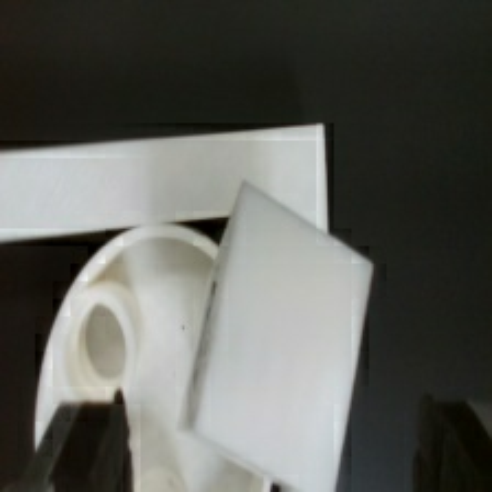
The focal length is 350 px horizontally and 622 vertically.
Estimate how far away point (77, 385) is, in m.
0.151
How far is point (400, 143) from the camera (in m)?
0.185
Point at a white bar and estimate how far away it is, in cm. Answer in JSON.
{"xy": [154, 176], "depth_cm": 14.6}
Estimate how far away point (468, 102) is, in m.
0.188
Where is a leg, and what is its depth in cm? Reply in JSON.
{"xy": [275, 341], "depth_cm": 8.0}
